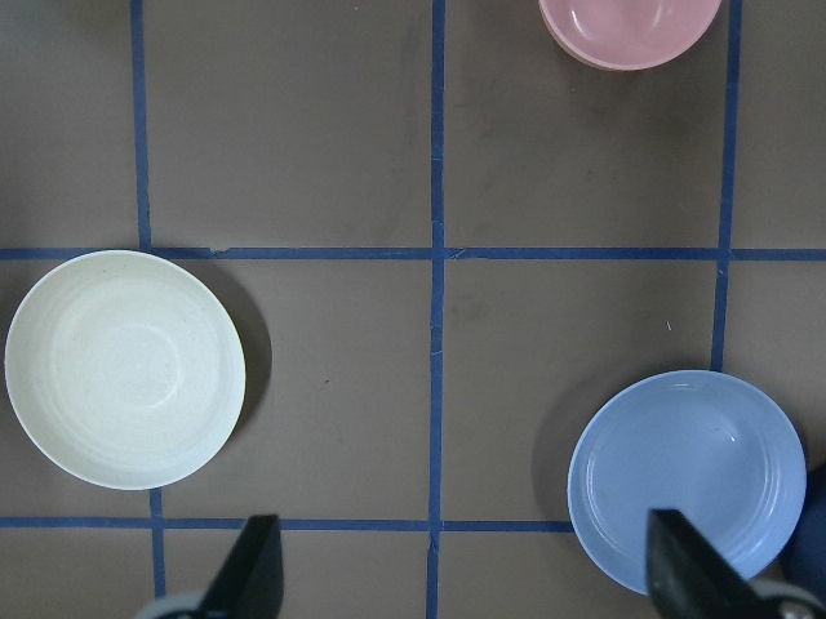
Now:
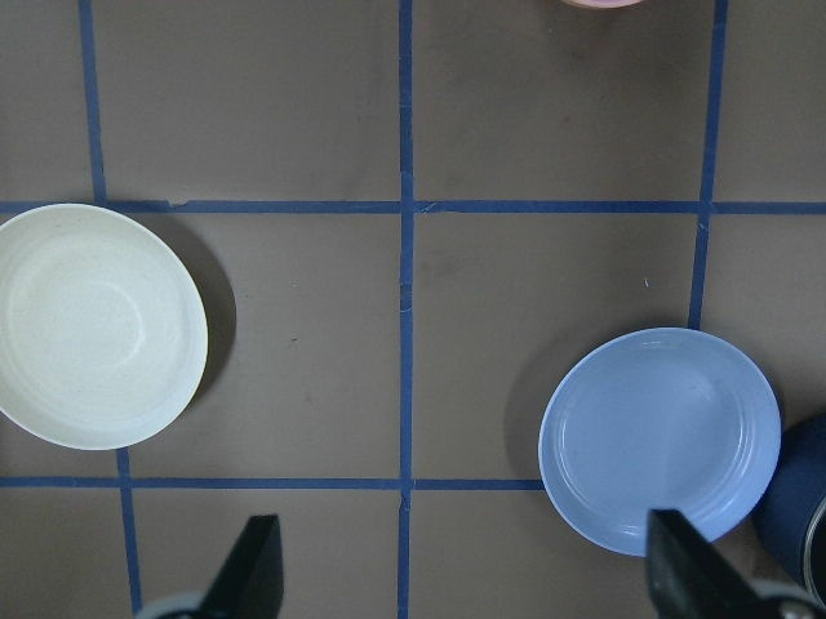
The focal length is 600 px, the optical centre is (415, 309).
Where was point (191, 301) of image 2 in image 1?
[229, 343]
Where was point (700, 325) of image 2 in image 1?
[722, 368]
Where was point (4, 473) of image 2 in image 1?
[38, 514]
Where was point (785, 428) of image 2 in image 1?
[809, 470]
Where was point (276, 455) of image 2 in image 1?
[307, 496]
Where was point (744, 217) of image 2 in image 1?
[761, 263]
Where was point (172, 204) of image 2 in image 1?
[213, 251]
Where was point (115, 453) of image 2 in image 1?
[149, 493]
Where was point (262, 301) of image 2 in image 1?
[297, 343]
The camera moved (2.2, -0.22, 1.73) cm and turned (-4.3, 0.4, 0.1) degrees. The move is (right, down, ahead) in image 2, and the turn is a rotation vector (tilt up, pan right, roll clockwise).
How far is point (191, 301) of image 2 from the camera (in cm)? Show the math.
Match in image 1: (229, 343)
Lens distortion: small
Corrected for the turn = (229, 343) rotated by (4.3, -0.4, -0.1) degrees = (225, 298)
Parallax in x = 225 − 191 = 34 px
Pixels from centre = 225 − 415 = -190 px
Depth = (focal length × move right − pixels from centre × move ahead) / parallax = (600 × 2.2 − (-190) × 1.73) / 34 = (1320 − (-328.7)) / 34 = 1648.7 / 34 = 48.5 cm
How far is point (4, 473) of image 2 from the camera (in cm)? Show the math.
Match in image 1: (38, 514)
Lens distortion: small
Corrected for the turn = (38, 514) rotated by (4.3, -0.4, -0.1) degrees = (41, 466)
Parallax in x = 41 − 4 = 37 px
Pixels from centre = 41 − 415 = -374 px
Depth = (focal length × move right − pixels from centre × move ahead) / parallax = (600 × 2.2 − (-374) × 1.73) / 37 = (1320 − (-647.02)) / 37 = 1967.02 / 37 = 53.2 cm
